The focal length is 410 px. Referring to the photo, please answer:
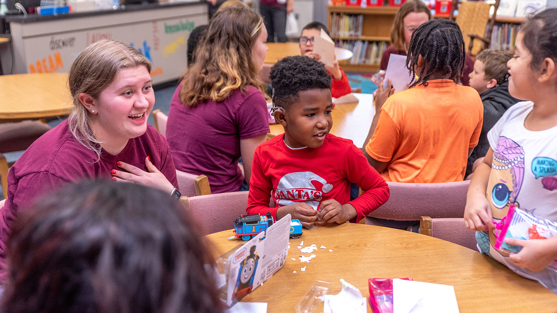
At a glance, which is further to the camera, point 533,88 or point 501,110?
point 501,110

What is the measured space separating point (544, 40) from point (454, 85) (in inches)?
25.4

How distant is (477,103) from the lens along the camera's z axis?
1.74 metres

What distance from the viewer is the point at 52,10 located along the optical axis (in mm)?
4430

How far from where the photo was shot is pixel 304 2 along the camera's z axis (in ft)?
24.7

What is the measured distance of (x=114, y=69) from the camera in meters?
1.30

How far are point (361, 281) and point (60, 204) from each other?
79 centimetres

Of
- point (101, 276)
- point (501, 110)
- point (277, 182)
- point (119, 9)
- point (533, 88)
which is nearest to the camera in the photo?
point (101, 276)

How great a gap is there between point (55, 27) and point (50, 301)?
4.73m

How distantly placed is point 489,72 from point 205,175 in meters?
1.74

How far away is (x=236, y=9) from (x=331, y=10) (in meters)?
5.11

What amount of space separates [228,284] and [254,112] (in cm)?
115

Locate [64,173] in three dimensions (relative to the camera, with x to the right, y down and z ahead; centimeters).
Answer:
(-63, 5, 121)

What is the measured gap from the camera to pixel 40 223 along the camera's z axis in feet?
1.58

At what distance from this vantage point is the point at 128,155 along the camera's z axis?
1.43m

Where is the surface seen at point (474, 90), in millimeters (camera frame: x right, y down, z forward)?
(832, -281, 1755)

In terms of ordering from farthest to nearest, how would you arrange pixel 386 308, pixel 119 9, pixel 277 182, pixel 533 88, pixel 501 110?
pixel 119 9, pixel 501 110, pixel 277 182, pixel 533 88, pixel 386 308

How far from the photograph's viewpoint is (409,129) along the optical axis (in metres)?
1.72

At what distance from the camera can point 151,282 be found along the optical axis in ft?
1.49

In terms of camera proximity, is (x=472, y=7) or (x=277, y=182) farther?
(x=472, y=7)

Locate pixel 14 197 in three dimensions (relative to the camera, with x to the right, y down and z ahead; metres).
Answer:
(-0.76, 0.12, 1.20)

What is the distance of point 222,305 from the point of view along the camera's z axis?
0.55 meters

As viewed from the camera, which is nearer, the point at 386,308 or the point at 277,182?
the point at 386,308
